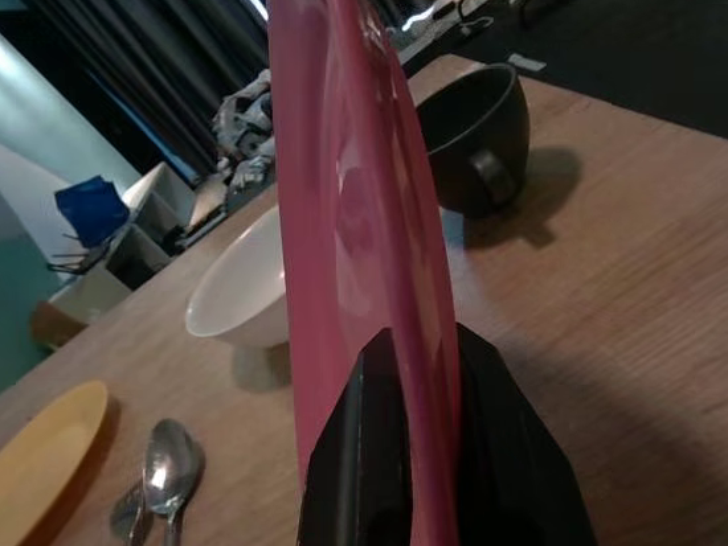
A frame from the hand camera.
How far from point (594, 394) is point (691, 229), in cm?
8.4 centimetres
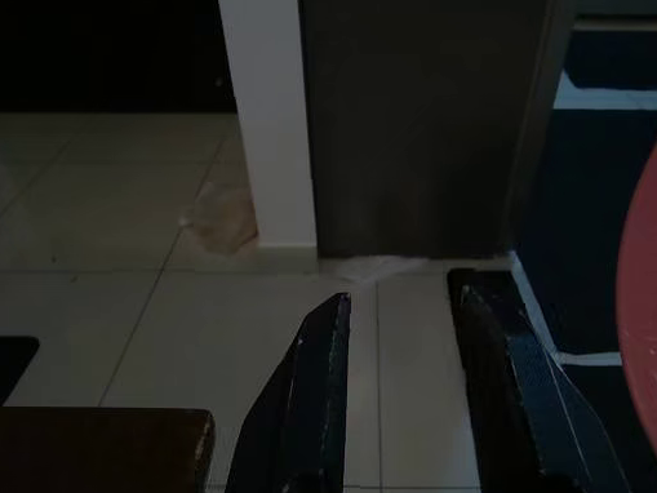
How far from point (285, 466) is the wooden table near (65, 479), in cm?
18.0 centimetres
